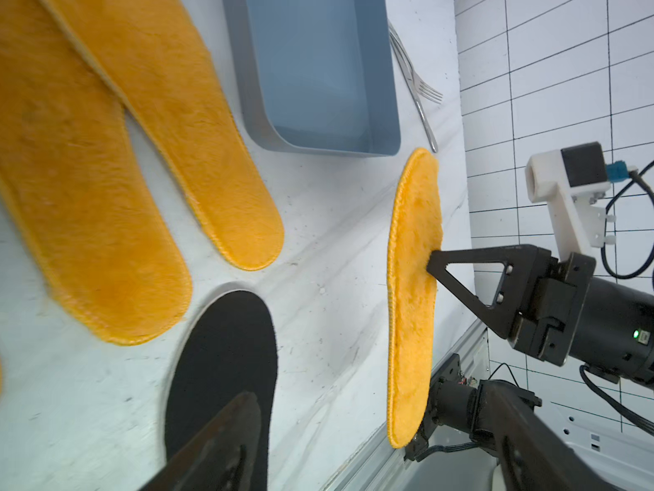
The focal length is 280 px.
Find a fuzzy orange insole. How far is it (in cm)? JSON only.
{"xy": [415, 232], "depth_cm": 21.0}
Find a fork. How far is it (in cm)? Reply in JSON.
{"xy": [426, 90], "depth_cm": 49.3}
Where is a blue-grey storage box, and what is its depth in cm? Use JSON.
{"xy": [310, 42], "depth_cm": 28.6}
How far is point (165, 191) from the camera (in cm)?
18.8
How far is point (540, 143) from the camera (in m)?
0.601
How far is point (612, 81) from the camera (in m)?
0.518
